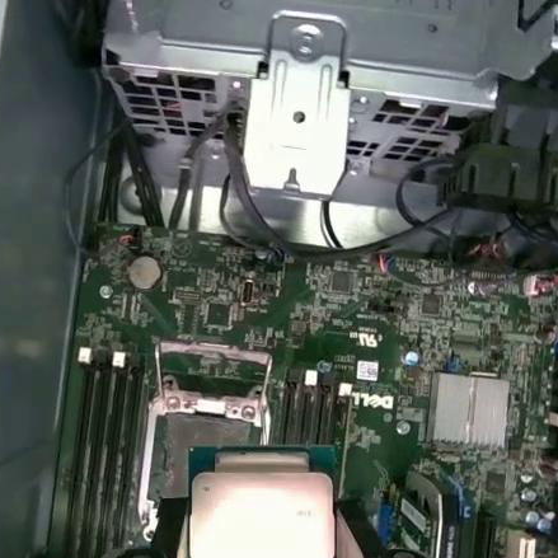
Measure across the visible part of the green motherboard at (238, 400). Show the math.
True span ~ 30.0 cm
Endpoints: (68, 397), (548, 407)
Span in pixels = sqrt((548 - 68)**2 + (407 - 397)**2) = 480 px
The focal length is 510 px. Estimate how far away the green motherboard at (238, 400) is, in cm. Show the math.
Distance from the camera = focal length * true span / span in pixels = 510 * 30.0 / 480 = 31.9 cm
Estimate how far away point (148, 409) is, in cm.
31.3
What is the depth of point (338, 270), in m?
0.319
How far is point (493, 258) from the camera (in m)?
0.313
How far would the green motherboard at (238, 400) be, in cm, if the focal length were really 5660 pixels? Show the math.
Distance from the camera = focal length * true span / span in pixels = 5660 * 30.0 / 480 = 353.8 cm
